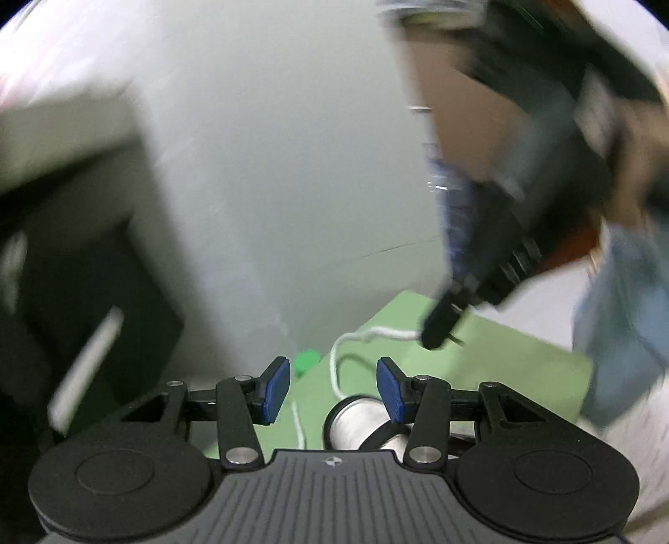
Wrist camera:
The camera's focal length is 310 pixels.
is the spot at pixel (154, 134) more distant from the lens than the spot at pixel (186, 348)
no
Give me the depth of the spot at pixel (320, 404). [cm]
34.8
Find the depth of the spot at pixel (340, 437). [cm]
23.0
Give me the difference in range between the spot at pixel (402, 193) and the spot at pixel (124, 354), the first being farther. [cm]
9.8
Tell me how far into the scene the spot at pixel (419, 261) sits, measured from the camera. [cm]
45.5
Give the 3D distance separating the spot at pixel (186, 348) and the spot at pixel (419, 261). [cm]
43.0
